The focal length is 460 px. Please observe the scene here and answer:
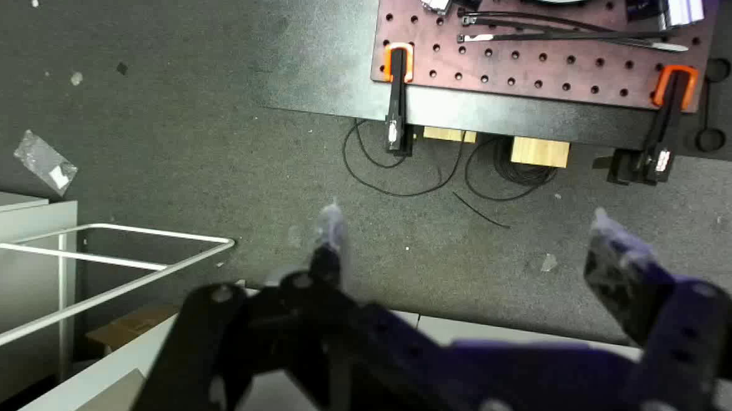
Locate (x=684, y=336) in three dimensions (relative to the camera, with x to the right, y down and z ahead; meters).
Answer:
(0.062, 0.026, 0.089)

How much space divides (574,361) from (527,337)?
1.76 m

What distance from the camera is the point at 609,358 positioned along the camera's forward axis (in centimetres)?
9.1

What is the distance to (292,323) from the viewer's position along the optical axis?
0.11 meters

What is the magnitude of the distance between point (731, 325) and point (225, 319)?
0.371 ft

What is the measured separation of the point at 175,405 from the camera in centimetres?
7.8

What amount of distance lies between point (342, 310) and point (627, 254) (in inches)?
3.57

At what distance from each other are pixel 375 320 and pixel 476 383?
1.01 inches

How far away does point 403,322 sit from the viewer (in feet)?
0.30

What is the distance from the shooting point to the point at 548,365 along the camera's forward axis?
0.09 m

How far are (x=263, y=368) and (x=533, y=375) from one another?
6.6 cm

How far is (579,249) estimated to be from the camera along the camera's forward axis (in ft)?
5.44

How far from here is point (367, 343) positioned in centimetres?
8.6

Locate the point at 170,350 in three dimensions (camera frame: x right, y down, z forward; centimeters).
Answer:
(-3.9, 2.9, 9.1)

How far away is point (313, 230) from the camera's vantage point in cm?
192.5

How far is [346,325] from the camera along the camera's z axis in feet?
0.30

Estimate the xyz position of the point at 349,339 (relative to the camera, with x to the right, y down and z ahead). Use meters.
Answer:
(-0.003, 0.026, 0.089)
